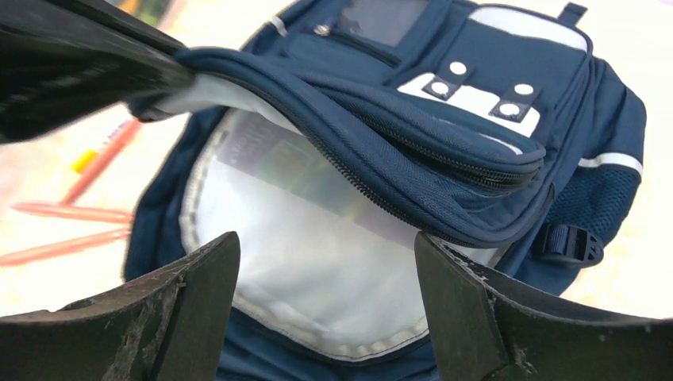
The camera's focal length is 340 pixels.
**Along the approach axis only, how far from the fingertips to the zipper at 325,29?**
The zipper at 325,29 is 26.2 cm ahead.

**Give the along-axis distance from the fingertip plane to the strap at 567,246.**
3.9 cm in the pointing direction.

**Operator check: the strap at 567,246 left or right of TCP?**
Hmm, right.

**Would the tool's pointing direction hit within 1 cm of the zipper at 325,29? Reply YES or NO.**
NO

